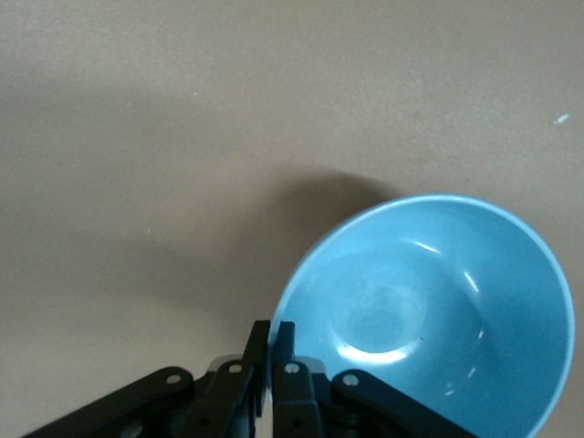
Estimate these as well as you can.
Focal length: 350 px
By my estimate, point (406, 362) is 19.7 cm from the camera.
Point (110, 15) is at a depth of 16.4 cm.
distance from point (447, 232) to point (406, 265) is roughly 2.8 cm
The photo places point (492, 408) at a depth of 17.0 cm.
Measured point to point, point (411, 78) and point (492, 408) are 16.9 cm apart.
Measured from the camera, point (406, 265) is 18.9 cm away.
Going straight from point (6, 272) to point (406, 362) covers 22.9 cm.
